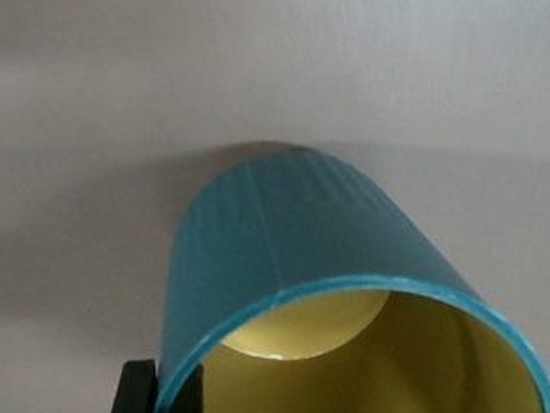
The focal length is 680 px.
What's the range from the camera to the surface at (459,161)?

about 9.1 in

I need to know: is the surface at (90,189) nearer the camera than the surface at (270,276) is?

no

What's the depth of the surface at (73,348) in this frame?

about 9.5 in

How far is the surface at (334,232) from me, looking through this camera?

about 6.1 in

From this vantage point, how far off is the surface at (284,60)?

about 8.5 in

